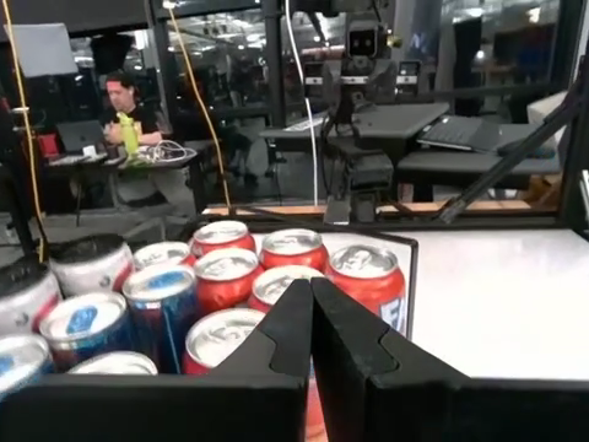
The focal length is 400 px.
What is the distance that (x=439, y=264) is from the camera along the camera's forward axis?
666 millimetres

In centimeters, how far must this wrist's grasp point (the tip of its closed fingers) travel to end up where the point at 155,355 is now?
20.1

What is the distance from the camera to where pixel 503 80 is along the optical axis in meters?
3.659

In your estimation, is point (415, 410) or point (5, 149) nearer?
point (415, 410)

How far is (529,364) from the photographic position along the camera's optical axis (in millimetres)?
440

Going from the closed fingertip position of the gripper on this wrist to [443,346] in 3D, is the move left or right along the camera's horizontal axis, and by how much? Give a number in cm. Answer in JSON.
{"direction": "right", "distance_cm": 17.1}

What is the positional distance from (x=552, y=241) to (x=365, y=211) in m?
0.326

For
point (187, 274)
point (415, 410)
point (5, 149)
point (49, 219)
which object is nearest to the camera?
point (415, 410)

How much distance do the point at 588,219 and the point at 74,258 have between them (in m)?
0.794

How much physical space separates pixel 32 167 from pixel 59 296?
7.075 feet

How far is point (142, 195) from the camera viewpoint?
2.735 metres

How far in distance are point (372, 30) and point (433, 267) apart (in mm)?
387

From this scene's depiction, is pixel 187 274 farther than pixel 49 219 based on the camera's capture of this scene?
No

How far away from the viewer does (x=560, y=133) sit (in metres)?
0.856

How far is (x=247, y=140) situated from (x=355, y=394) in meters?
3.733

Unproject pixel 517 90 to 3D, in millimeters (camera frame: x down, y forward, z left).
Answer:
(-1153, 3624, -1955)

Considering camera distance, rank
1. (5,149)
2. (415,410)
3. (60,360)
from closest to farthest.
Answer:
(415,410)
(60,360)
(5,149)

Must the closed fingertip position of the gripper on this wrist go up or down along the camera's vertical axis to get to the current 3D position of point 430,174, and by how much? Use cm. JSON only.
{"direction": "up", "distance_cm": 13.5}

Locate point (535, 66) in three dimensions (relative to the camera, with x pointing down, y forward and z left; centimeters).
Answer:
(-135.0, 360.8, -210.3)

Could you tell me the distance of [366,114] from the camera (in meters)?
1.206

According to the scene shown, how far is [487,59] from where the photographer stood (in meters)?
3.630

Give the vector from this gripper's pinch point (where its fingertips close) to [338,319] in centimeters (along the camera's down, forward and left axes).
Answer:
(-0.1, -3.1, -0.6)

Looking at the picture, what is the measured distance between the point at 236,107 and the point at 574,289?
3.340m

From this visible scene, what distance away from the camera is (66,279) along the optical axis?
10.53 inches

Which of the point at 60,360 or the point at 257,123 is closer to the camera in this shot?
the point at 60,360

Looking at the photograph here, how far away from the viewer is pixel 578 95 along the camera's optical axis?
27.35 inches

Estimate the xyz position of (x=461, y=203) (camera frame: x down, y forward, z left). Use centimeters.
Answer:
(-3.3, 76.0, -31.0)
